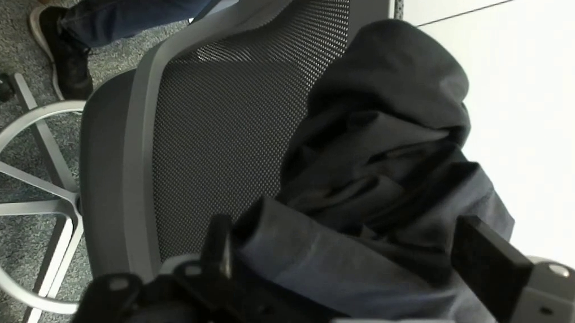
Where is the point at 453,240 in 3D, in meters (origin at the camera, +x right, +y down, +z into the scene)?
(0.064, 0.031, 0.164)

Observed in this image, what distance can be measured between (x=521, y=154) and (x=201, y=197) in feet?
3.671

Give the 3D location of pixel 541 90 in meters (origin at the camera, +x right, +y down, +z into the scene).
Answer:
(0.675, -0.188, 1.148)

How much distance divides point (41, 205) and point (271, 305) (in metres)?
1.056

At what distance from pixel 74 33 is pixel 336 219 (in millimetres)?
1176

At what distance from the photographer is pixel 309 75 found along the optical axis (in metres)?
0.311

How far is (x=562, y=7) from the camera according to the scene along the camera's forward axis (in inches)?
42.99

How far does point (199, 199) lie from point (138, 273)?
0.104 metres

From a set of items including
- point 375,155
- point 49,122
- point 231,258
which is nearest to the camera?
point 231,258

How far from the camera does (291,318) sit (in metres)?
0.087

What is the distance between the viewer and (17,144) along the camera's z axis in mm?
1076

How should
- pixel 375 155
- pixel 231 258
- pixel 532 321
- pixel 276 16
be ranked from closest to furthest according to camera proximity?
pixel 532 321
pixel 231 258
pixel 375 155
pixel 276 16

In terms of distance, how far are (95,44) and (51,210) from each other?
0.472 m

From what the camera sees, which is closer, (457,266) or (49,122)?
(457,266)

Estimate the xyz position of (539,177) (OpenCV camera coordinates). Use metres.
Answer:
(0.701, 0.044, 1.198)

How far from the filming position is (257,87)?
0.342 metres

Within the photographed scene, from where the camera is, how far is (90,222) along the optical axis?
1.655 ft

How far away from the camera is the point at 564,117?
1132 mm

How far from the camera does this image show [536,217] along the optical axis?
1233 mm

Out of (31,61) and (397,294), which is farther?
(31,61)

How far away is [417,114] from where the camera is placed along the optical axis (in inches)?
7.28

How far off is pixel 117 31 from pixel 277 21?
0.904 m

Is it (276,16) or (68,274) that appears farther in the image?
(68,274)
